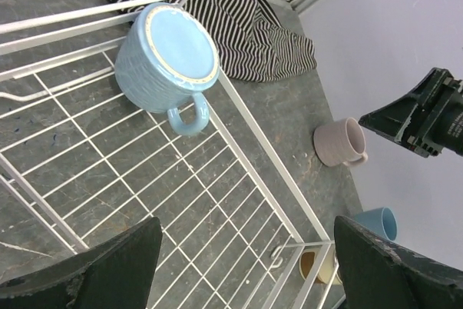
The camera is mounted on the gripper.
Tell me the gap between the fingertips and the blue mug at (167, 61). I need it in centimeters. Return JSON.
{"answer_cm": 22.6}

The handle at (183, 129) sideways from the fingers: how far, in centimeters? Return JSON. Positive means left.
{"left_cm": 7.9}

Approach-axis distance from fingertips to the handle at (183, 129), please. I need it in centimeters. Return JSON.
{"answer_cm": 20.3}

